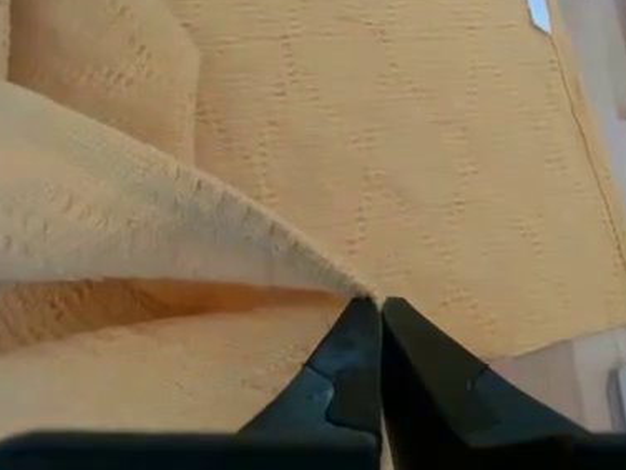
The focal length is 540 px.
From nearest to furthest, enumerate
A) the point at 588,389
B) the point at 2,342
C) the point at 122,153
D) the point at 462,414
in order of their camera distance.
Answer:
the point at 462,414, the point at 122,153, the point at 2,342, the point at 588,389

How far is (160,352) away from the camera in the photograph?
26.2 cm

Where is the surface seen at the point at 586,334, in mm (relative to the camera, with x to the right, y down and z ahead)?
(178, 65, 343)

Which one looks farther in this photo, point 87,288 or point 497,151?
point 497,151

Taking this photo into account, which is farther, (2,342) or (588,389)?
(588,389)

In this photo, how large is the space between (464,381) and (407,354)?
0.013 metres

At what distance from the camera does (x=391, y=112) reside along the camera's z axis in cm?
33.7

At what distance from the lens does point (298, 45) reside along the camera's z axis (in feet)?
1.080

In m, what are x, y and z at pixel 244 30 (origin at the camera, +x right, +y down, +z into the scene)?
(-0.040, -0.121, 0.322)

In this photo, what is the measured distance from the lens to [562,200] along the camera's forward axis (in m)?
0.360

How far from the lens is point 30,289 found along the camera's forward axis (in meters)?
0.258

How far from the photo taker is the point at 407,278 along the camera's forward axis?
31.7 centimetres

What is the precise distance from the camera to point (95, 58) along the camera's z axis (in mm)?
270

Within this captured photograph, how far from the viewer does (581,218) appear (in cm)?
36.1

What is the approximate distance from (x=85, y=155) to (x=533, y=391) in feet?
0.948

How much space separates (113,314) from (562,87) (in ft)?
1.088

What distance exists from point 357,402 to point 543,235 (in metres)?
0.321

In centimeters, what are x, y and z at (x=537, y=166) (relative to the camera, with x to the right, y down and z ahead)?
(15.2, -4.6, 35.9)

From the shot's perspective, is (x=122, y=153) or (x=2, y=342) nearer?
(x=122, y=153)

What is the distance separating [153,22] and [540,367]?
30.1cm

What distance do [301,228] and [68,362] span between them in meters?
0.135

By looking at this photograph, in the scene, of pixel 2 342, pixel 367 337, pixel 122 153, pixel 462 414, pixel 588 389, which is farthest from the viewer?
pixel 588 389

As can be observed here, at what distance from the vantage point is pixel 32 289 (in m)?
0.259
